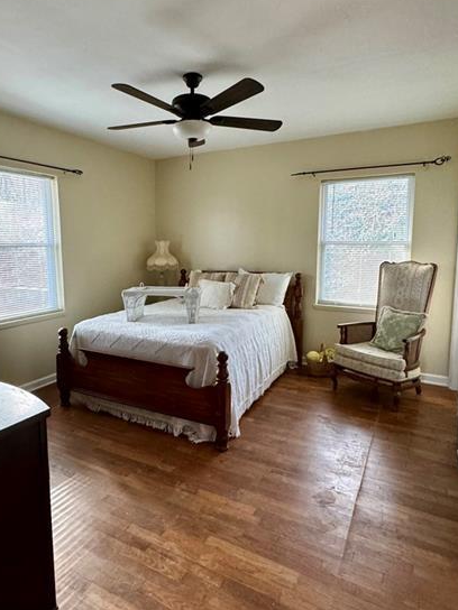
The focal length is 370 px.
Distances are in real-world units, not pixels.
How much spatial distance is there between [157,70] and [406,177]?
2.74m

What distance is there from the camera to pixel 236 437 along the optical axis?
2.85 meters

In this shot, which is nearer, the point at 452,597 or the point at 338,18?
the point at 452,597

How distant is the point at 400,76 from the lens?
2734mm

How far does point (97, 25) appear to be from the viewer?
6.23ft

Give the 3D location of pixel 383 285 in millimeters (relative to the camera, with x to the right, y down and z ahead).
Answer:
(1547, -210, 3931)

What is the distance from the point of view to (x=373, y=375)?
137 inches

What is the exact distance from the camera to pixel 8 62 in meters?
2.26

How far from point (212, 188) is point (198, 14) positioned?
296cm

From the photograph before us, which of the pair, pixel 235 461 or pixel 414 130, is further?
pixel 414 130

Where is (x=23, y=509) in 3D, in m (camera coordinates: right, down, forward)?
(-0.68, 0.67, 1.21)

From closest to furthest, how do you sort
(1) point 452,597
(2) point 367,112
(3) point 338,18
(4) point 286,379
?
(1) point 452,597
(3) point 338,18
(2) point 367,112
(4) point 286,379

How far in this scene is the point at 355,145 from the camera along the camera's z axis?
159 inches

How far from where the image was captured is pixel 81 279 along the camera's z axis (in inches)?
163

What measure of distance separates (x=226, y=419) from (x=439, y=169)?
10.4 feet

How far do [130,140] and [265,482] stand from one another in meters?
3.67

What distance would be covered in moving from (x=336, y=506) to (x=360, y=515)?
0.13 m

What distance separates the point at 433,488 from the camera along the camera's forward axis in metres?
2.36

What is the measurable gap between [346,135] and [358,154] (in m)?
0.26

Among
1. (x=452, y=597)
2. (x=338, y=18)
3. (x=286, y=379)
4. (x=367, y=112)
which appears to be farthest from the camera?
(x=286, y=379)

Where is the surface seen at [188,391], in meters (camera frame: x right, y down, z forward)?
(-0.31, 0.63, 2.75)

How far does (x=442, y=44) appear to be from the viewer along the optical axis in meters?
2.28

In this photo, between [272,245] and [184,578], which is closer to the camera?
[184,578]
